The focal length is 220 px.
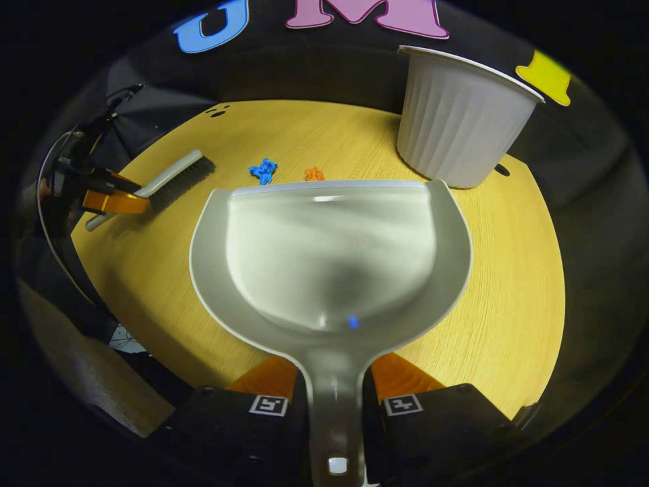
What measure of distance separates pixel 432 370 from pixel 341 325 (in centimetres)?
10.3

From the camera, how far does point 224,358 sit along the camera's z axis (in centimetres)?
15.9

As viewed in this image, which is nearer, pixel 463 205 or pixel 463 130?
pixel 463 130

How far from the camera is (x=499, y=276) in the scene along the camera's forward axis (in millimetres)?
184

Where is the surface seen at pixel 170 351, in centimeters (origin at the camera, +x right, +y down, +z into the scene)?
(-16.6, 12.8, 15.9)

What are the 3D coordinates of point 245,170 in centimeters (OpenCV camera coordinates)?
(-11.9, -12.5, 29.2)

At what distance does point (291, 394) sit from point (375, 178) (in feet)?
0.902

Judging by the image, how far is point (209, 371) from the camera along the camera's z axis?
0.150 m

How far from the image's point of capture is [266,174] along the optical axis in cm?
26.9

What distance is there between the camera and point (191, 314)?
0.181 meters

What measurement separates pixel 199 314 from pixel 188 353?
0.165 ft

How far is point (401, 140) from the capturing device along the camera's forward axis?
0.870ft

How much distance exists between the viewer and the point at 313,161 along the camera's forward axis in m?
0.292

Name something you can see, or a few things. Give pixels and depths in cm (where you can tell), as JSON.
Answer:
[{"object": "pale dustpan", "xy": [332, 250]}, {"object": "scraps", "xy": [263, 170], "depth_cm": 26.8}, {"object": "white ribbed garbage bin", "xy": [458, 115], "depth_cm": 15.4}]

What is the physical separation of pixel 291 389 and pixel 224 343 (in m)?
0.120

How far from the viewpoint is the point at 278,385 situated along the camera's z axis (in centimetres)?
8.3

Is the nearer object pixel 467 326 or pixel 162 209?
pixel 467 326
